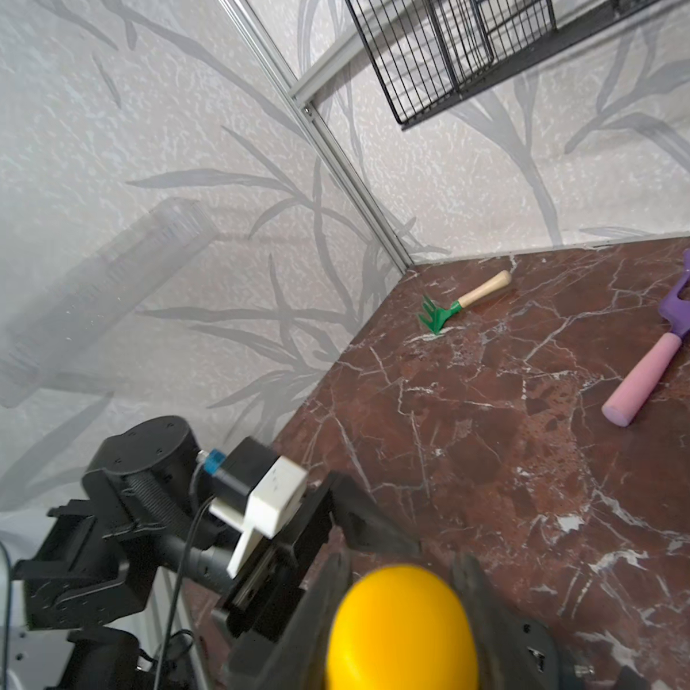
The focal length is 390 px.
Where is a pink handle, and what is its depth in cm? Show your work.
Location: (635, 389)
Edges: (610, 421), (677, 335)
Span in pixels = √((677 − 610)² + (421 − 335)²) = 109 px
Real span ≈ 10.5 cm
Distance from the camera = focal length × real span / span in pixels = 390 × 10.5 / 109 = 37.6 cm
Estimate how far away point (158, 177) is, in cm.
65.7
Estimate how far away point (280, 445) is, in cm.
70.7
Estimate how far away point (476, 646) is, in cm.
6.2
